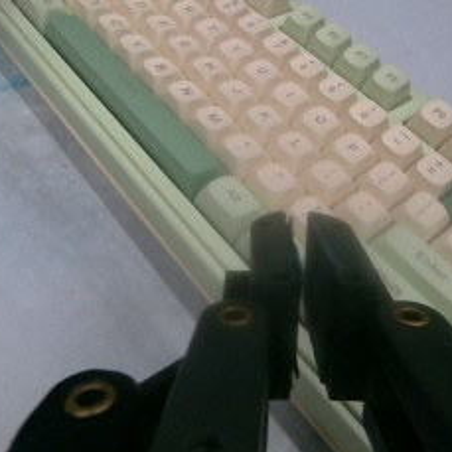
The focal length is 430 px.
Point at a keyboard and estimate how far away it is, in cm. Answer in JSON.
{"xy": [243, 115], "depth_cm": 17.6}
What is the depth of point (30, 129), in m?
0.189
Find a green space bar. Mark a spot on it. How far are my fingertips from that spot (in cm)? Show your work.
Where the fingertips would meet: at (295, 261), depth: about 11.2 cm
Green space bar: at (164, 137), depth: about 16.2 cm
Ahead = object depth - fingertip depth = 16.2 - 11.2 = 5.0 cm
Right of the fingertips: about -4.5 cm
Down from the fingertips: about -4.4 cm
Total distance = sqrt(ahead^2 + right^2 + down^2) = sqrt(5.0^2 + (-4.5)^2 + (-4.4)^2) = 8.0 cm
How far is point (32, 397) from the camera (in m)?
0.128
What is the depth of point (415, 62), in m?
0.287
